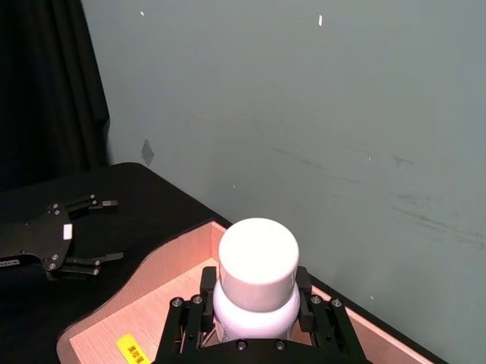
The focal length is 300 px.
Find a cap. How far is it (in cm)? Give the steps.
Location: (258, 258)
Edge pixels: (252, 310), (262, 218)
Size in pixels = √((262 - 252)² + (310 - 218)²) = 93 px
Real size ≈ 4.0 cm
Distance = focal length · real size / size in pixels = 300 · 4.0 / 93 = 12.9 cm
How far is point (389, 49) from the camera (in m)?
0.314
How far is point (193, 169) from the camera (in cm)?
66.7
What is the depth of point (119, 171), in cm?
79.8
